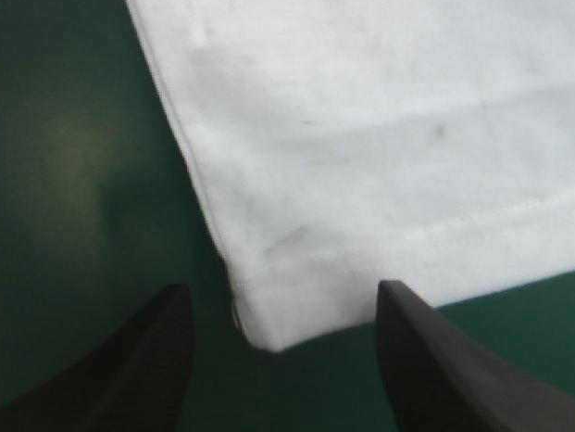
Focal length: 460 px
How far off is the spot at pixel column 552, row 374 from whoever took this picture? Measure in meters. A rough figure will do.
0.15
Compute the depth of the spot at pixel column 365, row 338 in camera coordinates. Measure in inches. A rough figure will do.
6
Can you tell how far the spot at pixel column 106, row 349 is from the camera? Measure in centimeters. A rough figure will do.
9
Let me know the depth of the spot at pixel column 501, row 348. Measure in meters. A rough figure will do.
0.15
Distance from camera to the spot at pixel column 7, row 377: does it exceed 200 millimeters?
No
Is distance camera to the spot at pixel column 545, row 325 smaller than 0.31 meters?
Yes
